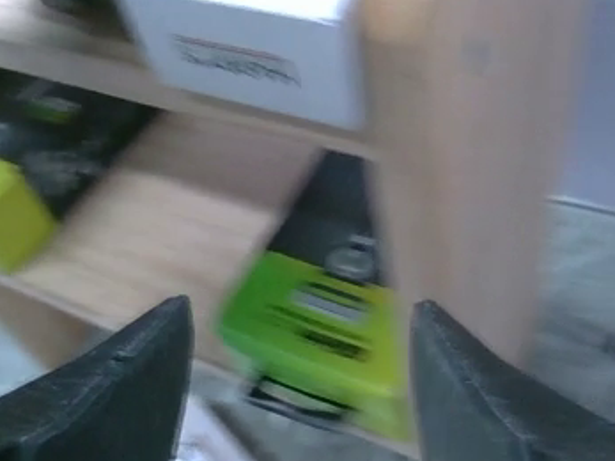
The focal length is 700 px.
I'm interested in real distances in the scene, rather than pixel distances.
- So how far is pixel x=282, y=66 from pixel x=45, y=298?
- 330 mm
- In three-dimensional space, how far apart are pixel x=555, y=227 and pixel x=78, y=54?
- 539 mm
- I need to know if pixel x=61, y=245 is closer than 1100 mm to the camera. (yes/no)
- Yes
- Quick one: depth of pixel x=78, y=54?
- 205 mm
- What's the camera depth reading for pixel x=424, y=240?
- 196 mm
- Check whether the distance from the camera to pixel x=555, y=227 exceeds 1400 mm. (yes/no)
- No
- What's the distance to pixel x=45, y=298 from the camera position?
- 439 mm
